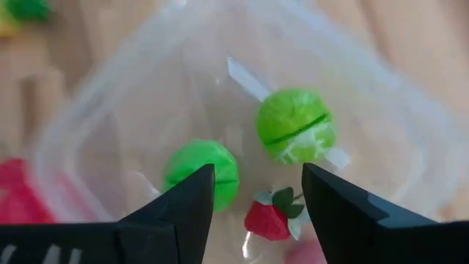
Question: What does the red berry @ (x=266, y=221) measure across? Tell me briefly.
Answer: For the red berry @ (x=266, y=221), the width is 2.8 cm.

